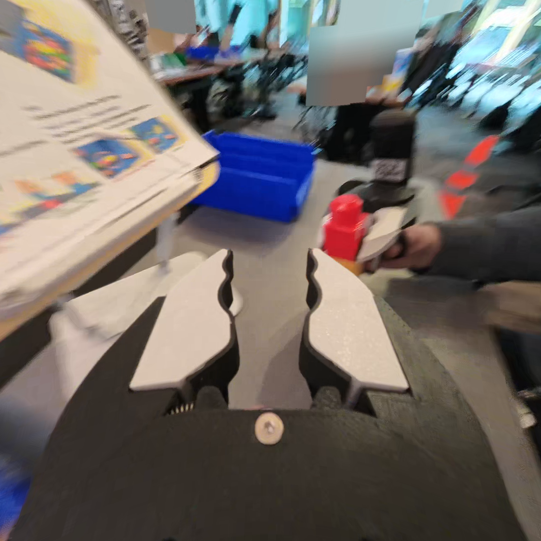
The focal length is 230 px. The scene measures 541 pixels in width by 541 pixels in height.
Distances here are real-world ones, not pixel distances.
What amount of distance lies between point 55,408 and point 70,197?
23.5 cm

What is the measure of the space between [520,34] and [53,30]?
287.01 inches

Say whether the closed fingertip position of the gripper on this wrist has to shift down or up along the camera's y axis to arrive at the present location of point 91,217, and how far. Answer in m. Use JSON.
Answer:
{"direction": "up", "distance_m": 0.032}

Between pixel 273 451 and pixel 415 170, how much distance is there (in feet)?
10.896

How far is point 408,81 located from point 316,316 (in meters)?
2.257

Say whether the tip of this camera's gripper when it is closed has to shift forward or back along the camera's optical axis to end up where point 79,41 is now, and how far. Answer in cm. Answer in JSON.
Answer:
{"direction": "forward", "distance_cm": 7.9}

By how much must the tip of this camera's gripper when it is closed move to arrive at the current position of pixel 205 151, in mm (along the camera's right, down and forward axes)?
(-83, -142, 149)

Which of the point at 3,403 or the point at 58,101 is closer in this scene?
the point at 58,101

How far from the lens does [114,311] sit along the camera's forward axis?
1.074 ft

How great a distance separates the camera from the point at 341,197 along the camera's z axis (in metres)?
0.203

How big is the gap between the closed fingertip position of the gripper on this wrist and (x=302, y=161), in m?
0.527

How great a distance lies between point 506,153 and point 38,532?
4737 mm

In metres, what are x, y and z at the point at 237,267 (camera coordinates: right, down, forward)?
(-0.058, -0.006, 0.408)

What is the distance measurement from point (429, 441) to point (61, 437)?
0.270ft

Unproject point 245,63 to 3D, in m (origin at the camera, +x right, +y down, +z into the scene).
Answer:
(-0.347, -2.845, 3.125)

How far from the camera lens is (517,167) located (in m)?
2.766

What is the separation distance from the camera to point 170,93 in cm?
200.3

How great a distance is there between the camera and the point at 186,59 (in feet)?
8.363

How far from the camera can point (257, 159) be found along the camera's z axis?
61.3 cm

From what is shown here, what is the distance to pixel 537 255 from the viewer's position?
0.311m

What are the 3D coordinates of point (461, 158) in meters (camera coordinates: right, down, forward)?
(2.445, -1.431, 2.907)

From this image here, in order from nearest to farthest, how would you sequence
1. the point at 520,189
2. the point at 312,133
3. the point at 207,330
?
the point at 207,330, the point at 520,189, the point at 312,133

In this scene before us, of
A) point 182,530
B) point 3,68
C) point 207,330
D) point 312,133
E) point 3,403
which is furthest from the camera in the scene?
point 312,133

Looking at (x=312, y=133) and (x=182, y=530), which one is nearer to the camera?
(x=182, y=530)

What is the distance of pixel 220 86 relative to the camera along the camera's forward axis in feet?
13.408

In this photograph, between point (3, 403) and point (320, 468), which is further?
point (3, 403)

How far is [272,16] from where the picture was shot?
3995mm
